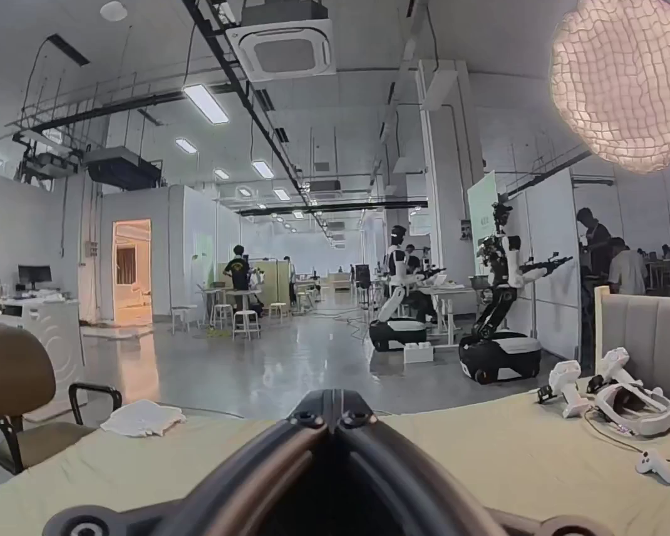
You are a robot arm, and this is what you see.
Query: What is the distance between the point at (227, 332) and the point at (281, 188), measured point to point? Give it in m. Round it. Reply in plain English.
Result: About 3.6 meters, straight-line.
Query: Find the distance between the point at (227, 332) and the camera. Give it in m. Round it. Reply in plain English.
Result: 6.1 meters or so.
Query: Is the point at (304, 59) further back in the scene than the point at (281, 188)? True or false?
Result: False
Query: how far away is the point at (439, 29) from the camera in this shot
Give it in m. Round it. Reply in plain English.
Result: I'd estimate 5.2 meters.
